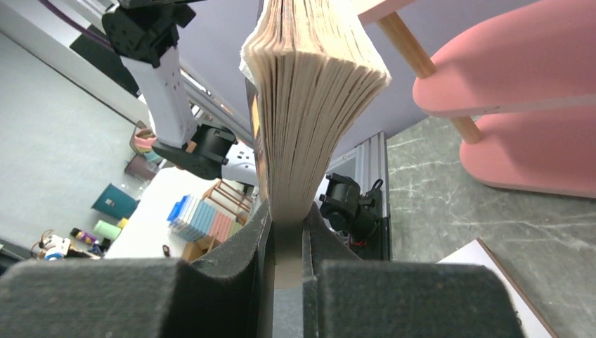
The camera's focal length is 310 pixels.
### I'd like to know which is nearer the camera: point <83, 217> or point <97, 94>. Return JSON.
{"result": "point <83, 217>"}

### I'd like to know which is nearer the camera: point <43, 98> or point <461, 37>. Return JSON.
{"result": "point <461, 37>"}

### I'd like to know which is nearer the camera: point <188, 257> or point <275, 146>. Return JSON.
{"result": "point <275, 146>"}

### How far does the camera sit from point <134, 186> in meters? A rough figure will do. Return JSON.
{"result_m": 2.8}

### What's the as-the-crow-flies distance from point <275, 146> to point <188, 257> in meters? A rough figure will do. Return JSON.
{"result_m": 2.8}

